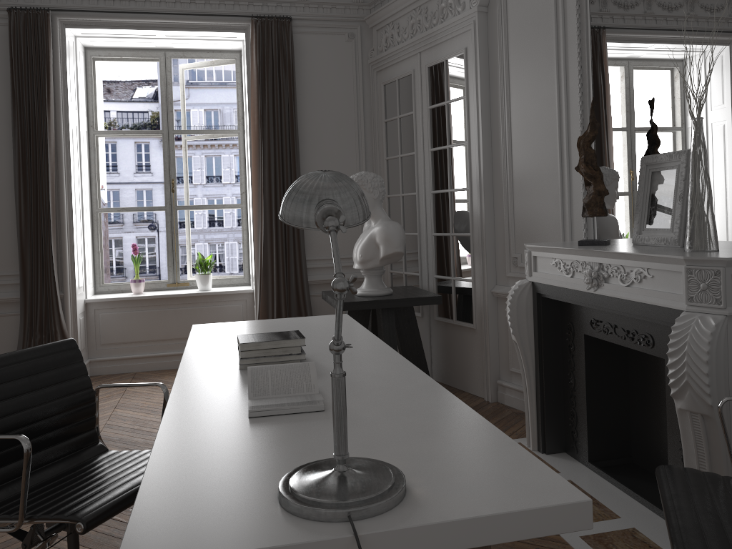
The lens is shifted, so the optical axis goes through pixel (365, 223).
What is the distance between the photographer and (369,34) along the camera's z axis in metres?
5.85

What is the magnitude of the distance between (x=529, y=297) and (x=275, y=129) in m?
2.98

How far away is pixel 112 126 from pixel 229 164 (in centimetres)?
163

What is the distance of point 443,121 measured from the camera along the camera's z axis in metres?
4.83

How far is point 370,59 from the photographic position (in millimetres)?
5718

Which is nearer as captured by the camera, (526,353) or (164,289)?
(526,353)

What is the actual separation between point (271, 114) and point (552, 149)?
262 cm

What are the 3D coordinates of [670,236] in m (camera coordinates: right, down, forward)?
(1.36, 0.06, 2.83)

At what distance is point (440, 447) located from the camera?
1.57 m

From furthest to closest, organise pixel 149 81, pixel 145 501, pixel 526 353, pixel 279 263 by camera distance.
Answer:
pixel 149 81 → pixel 279 263 → pixel 526 353 → pixel 145 501

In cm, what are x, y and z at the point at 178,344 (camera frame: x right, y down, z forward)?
(-173, 112, 582)

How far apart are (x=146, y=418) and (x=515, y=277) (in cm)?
270

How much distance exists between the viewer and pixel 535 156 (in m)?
4.05

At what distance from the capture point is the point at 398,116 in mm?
5377

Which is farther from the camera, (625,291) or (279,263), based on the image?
(279,263)

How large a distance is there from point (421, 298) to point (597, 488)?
1783 millimetres

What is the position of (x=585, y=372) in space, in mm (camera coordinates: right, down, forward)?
(1117, 759, 3222)

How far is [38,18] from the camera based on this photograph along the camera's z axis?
5.16m

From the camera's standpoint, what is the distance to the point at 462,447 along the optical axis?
61.4 inches

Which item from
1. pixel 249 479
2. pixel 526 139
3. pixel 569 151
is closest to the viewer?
pixel 249 479

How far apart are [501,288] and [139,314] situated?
333 cm

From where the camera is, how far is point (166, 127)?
20.0 feet

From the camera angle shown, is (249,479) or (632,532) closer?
(249,479)
